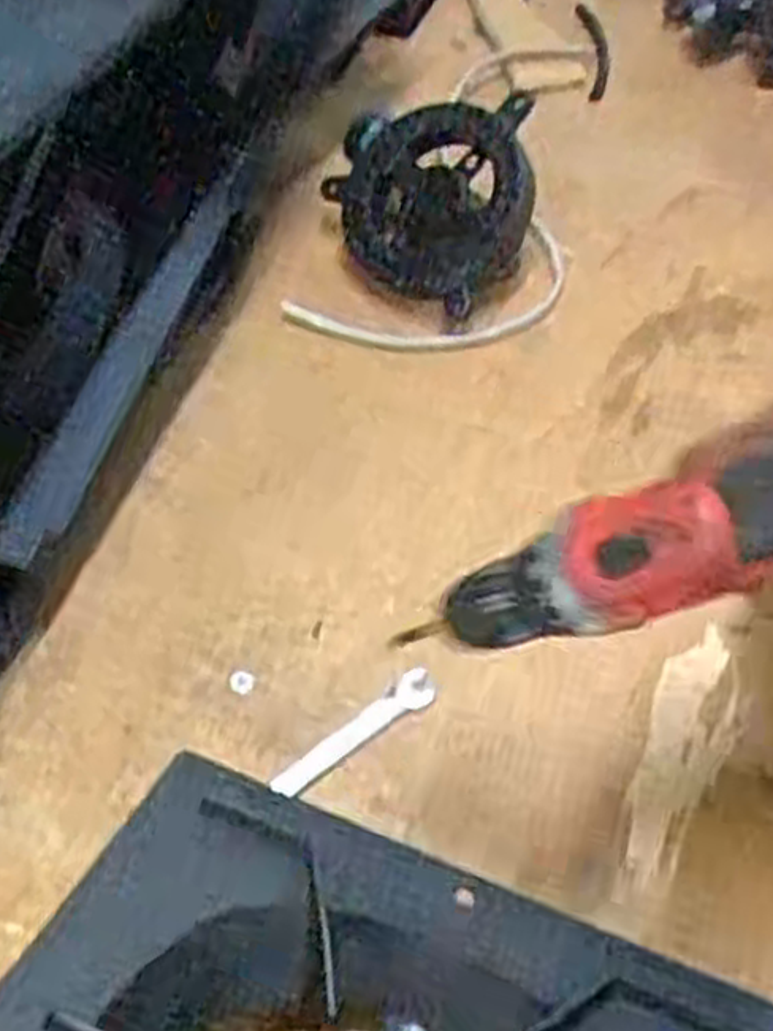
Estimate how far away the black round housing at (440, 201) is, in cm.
81.5
